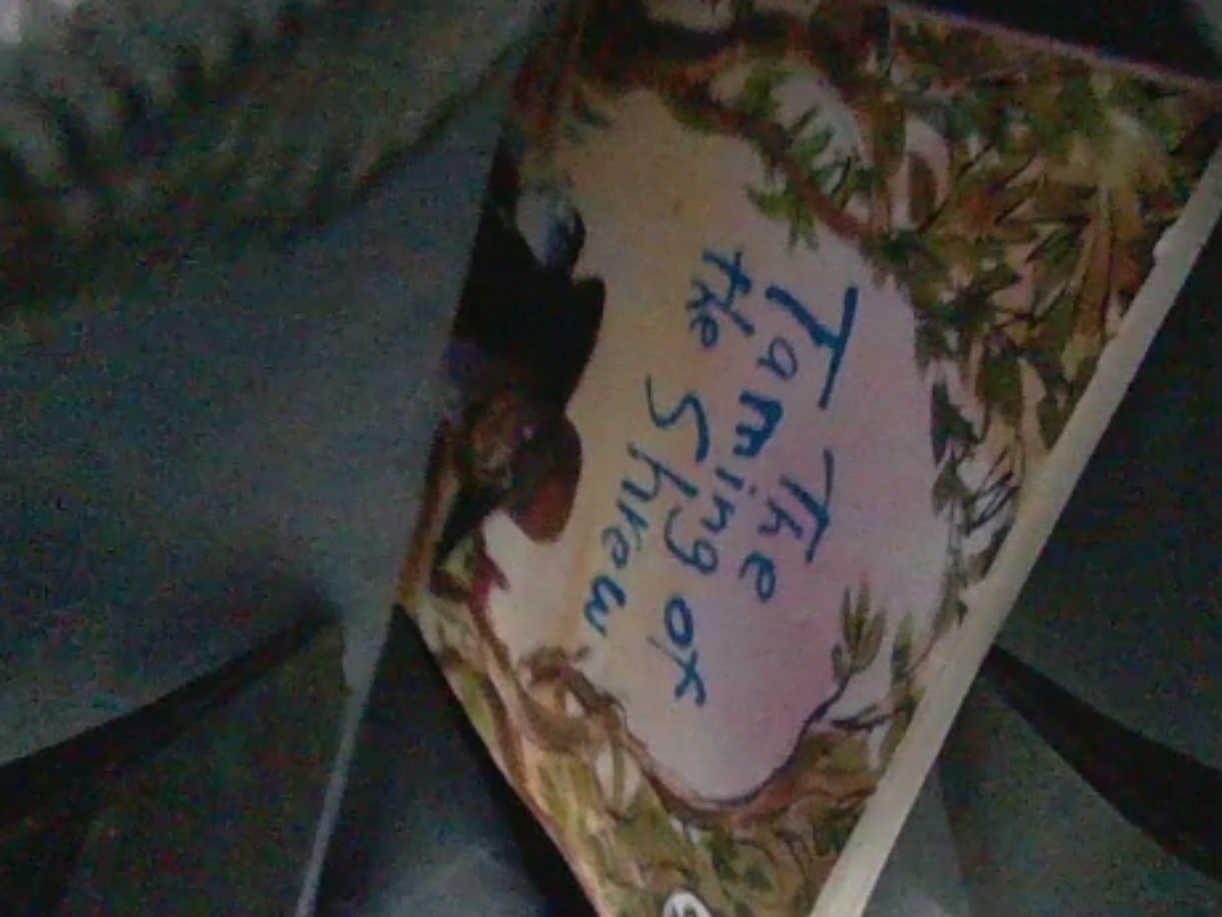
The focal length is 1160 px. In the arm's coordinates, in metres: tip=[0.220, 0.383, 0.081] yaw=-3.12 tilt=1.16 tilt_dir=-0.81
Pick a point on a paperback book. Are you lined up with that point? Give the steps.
Paperback book: pixel (779, 514)
Where the gripper would land, going straight down: (632, 652)
Gap right in the image ≈ 0.013 m
Gap up in the image ≈ 0.019 m
Image right, in the arm's axes = (cos(yaw), sin(yaw)) = (cos(-3.12), sin(-3.12)) = (-1.000, -0.022)
Image up, in the arm's axes = (-sin(yaw), cos(yaw)) = (0.022, -1.000)
Move = gap right × image right + gap up × image up = 0.013 × (-1.000, -0.022) + 0.019 × (0.022, -1.000) = (-0.013, -0.019) m
Target = tip + move = (0.220, 0.383) + (-0.013, -0.019) = (0.207, 0.364) m
Distance to move = √((-0.013)² + (-0.019)²) = 0.023 m
Lined up (within 0.02 m)? 0.023 ≥ 0.02, so no
